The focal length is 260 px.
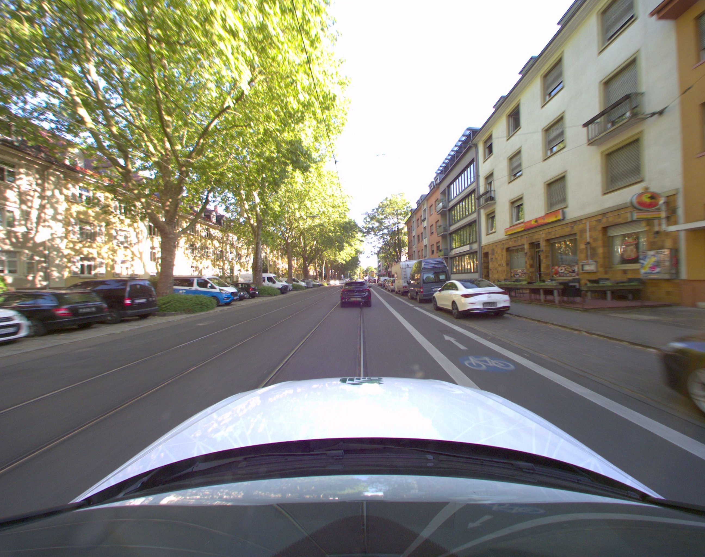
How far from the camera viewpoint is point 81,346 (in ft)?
23.1

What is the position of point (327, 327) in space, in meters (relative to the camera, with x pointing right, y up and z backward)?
(-0.96, -1.57, -8.26)

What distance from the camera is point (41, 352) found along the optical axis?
6.47 m

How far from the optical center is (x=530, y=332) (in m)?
6.93

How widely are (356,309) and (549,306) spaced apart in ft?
26.9

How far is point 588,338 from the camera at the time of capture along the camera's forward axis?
601cm

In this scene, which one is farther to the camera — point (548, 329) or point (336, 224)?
point (336, 224)

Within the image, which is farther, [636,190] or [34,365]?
[636,190]

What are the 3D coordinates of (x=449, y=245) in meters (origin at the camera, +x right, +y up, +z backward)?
(10.95, 3.63, -31.41)

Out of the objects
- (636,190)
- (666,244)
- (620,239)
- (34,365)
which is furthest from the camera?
(620,239)

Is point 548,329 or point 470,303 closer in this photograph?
point 548,329

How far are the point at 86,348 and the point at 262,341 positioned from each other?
4536 mm

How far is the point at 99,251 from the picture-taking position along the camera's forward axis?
902 inches

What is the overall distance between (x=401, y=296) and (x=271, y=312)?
12.0 metres

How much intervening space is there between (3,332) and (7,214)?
1749 cm

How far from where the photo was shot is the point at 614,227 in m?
11.4

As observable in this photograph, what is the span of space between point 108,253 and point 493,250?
33.5 meters

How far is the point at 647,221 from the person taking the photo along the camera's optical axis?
9330mm

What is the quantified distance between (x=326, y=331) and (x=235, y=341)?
7.97 ft

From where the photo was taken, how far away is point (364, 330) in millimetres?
7582

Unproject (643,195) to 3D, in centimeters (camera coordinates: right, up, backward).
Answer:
(1006, 281, -926)

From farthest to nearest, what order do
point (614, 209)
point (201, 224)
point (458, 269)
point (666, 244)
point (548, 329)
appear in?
point (201, 224) > point (458, 269) > point (614, 209) > point (666, 244) > point (548, 329)

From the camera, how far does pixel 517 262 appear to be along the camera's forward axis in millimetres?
18696
